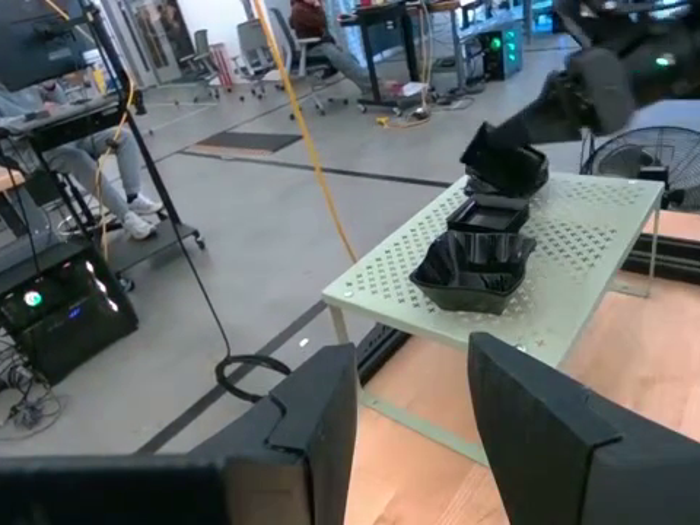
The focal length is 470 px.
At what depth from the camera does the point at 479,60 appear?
15.755 feet

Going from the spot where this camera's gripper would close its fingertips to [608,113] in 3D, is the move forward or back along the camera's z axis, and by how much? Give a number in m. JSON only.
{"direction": "forward", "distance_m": 0.193}

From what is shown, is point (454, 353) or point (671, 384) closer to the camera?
point (671, 384)

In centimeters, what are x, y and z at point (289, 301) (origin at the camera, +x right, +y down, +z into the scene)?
(-29.1, 18.7, 229.5)

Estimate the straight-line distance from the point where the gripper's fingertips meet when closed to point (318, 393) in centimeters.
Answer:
3.8

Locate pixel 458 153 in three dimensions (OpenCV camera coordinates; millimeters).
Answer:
(790, -788, 3414)

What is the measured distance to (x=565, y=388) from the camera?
7.4cm

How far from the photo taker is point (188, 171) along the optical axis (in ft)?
14.704

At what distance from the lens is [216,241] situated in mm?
3060

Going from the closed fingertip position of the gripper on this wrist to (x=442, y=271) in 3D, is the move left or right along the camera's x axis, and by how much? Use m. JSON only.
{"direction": "right", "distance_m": 0.066}

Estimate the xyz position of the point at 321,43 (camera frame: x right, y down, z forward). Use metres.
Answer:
(-0.284, -2.209, 4.770)

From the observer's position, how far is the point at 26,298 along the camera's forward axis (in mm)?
2057

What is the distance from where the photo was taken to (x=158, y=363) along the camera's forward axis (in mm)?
2102

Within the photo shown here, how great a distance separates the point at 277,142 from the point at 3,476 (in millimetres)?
4818

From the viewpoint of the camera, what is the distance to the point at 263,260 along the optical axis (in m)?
2.710

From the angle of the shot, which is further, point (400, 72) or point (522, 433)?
point (400, 72)

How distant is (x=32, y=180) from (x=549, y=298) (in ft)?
8.570

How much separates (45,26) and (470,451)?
9.119 feet

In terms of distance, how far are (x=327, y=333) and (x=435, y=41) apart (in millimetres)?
3832

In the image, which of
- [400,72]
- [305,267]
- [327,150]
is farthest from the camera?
[400,72]

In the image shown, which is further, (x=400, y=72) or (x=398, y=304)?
(x=400, y=72)

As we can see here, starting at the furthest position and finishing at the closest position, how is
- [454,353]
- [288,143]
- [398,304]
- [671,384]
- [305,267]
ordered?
1. [288,143]
2. [305,267]
3. [454,353]
4. [671,384]
5. [398,304]

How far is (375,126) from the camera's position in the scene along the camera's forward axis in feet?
14.550

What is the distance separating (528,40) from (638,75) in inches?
229.35

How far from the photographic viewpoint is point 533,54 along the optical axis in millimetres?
5210

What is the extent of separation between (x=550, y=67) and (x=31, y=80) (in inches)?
176.78

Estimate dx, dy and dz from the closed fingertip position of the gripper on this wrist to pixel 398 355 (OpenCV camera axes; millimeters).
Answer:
(48, 95, 476)
